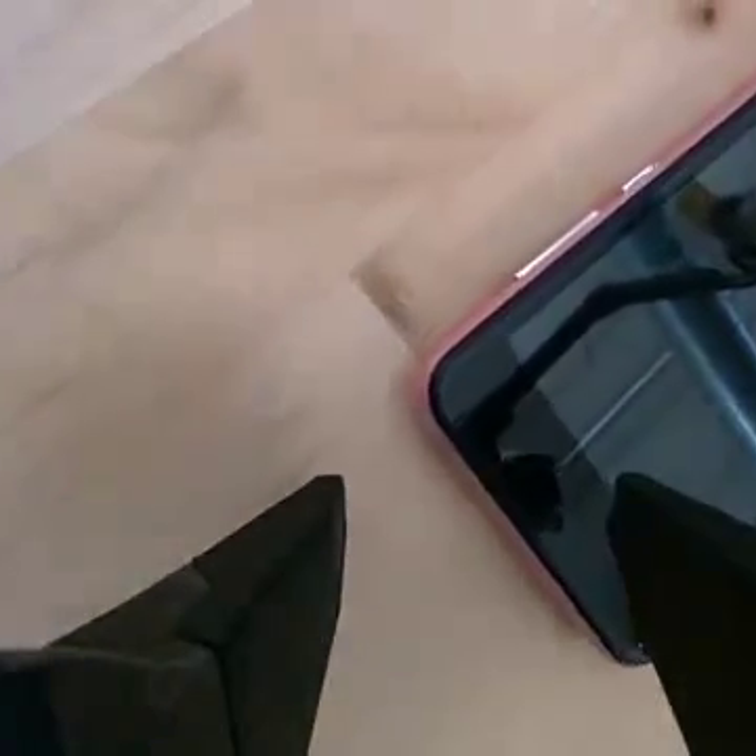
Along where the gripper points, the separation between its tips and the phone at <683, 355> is 30 millimetres.
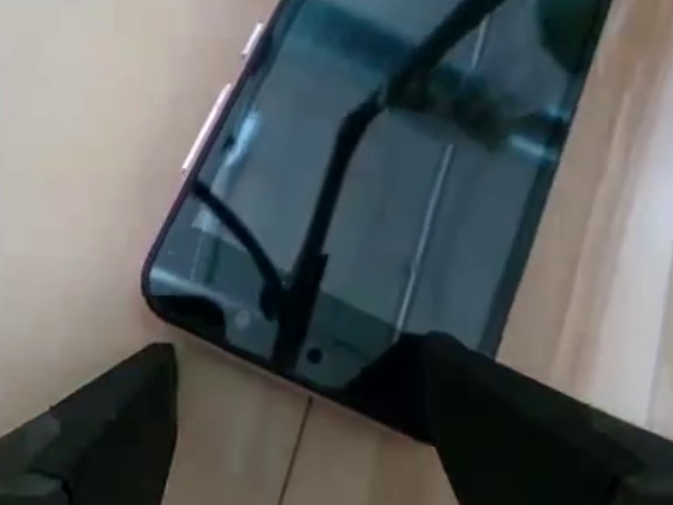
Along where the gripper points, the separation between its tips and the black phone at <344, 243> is 11 millimetres.
